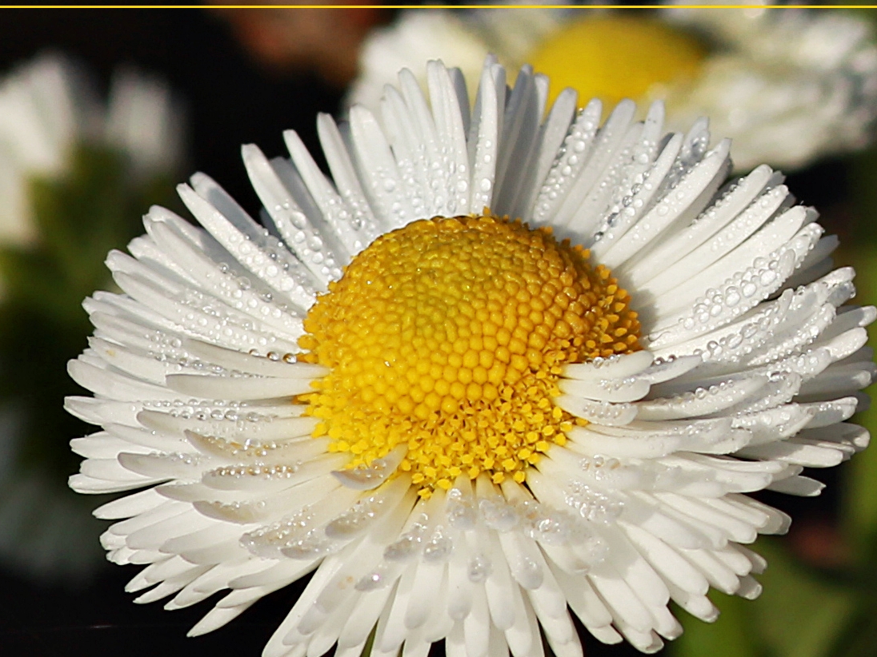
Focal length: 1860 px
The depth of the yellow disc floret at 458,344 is 0.060 m.
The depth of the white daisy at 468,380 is 0.060 m.
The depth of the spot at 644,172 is 0.063 m.
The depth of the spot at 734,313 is 0.060 m.
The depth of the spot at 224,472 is 0.059 m.
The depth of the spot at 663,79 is 0.089 m.
